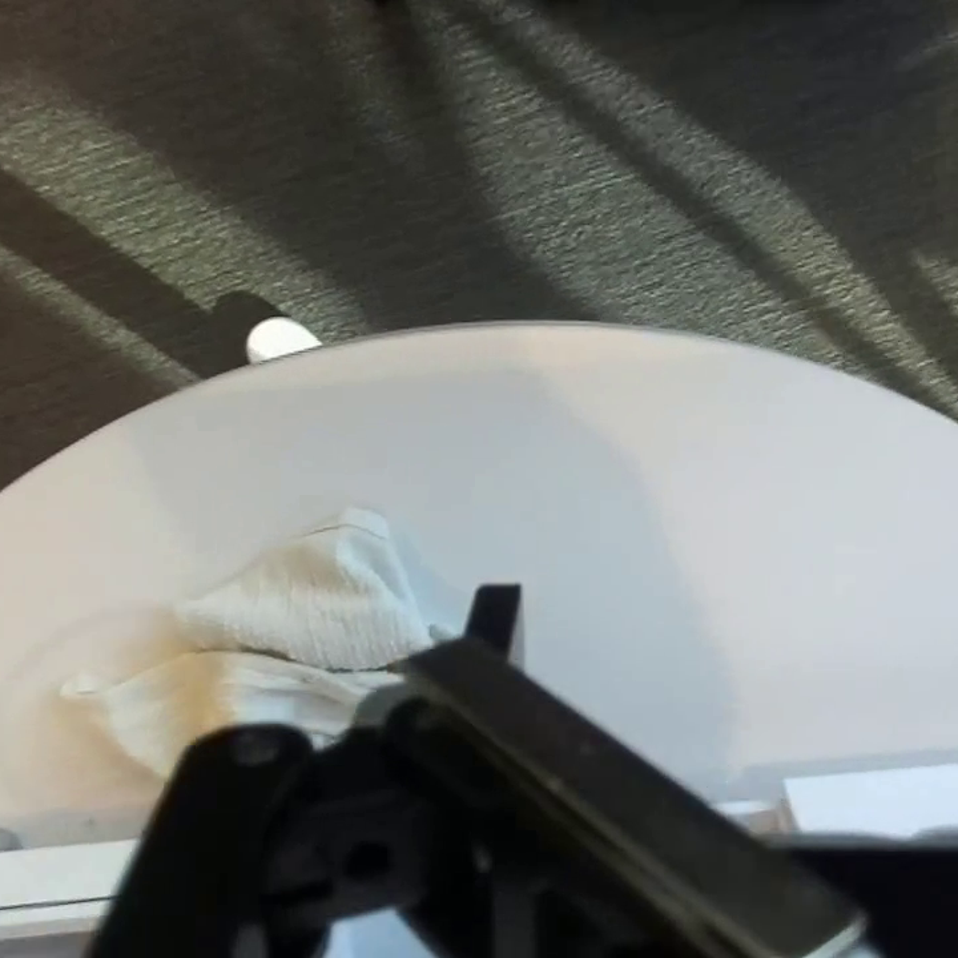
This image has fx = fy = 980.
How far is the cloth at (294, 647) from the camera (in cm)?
53.3
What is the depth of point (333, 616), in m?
0.495
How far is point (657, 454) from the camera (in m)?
0.522
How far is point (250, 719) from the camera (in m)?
0.508
